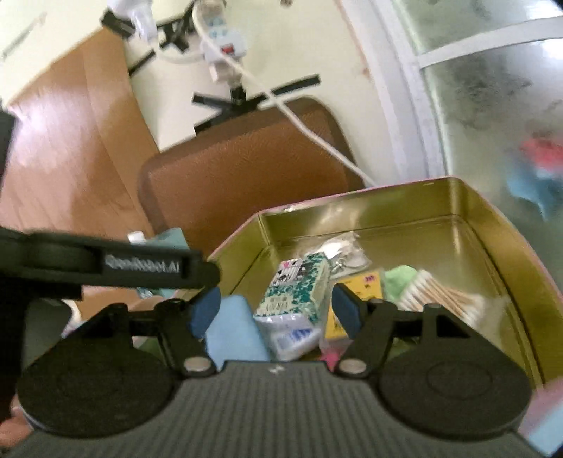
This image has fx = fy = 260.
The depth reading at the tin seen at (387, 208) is 13 inches.
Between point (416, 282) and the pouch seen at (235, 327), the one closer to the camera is point (416, 282).
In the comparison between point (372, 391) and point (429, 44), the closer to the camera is point (372, 391).
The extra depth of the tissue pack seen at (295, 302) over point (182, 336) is 5 inches.
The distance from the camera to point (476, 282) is 7 inches.
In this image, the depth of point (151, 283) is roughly 4 inches.
